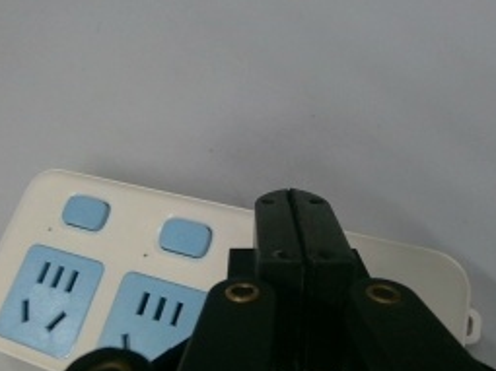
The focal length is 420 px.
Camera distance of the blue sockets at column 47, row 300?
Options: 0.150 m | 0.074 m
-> 0.150 m
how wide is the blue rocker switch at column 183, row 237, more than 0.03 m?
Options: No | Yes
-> No
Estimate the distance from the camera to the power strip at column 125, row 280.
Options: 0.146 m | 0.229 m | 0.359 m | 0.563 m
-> 0.146 m
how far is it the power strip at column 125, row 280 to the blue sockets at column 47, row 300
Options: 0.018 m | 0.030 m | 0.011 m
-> 0.030 m
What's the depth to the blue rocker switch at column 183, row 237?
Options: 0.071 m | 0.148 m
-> 0.148 m
